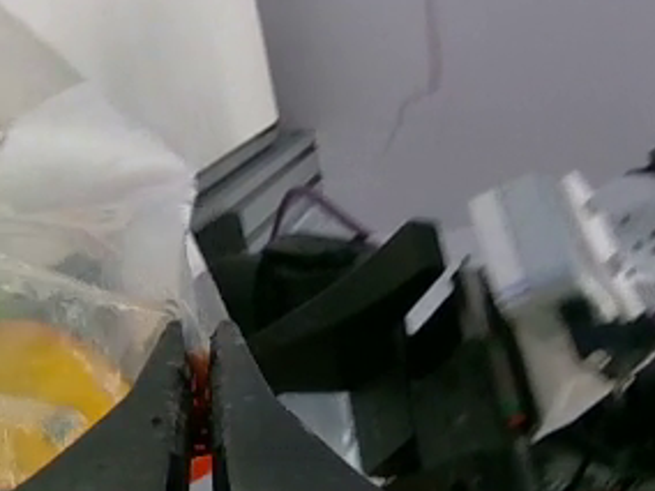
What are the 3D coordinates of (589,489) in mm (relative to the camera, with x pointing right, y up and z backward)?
(90, -85, -326)

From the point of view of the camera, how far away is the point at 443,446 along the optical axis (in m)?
0.299

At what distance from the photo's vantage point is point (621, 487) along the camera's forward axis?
0.327 meters

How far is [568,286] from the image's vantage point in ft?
0.831

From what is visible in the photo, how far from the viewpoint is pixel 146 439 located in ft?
0.304

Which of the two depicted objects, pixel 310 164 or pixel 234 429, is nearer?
pixel 234 429

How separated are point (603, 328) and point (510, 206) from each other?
0.140 feet

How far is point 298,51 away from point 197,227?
0.283m

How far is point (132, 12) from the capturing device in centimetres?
56.0

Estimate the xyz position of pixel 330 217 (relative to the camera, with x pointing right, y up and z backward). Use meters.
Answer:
(-0.001, 0.030, -0.887)

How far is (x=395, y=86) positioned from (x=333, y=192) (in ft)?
0.401

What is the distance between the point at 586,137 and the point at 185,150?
36.9 cm

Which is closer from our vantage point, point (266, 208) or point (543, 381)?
point (543, 381)

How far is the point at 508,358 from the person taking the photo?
0.292 metres

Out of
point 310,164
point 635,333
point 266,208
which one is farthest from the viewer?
point 310,164

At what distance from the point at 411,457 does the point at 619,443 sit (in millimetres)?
73

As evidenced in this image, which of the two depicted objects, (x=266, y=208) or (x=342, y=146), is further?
(x=342, y=146)

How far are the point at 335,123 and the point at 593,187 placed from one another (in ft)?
0.779

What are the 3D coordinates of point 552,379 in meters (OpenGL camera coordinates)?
(0.064, -0.039, -0.273)

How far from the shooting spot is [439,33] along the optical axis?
0.802m

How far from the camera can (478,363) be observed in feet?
0.989

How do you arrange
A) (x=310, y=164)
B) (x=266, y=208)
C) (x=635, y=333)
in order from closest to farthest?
(x=635, y=333) < (x=266, y=208) < (x=310, y=164)

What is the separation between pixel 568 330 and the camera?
26.1 cm
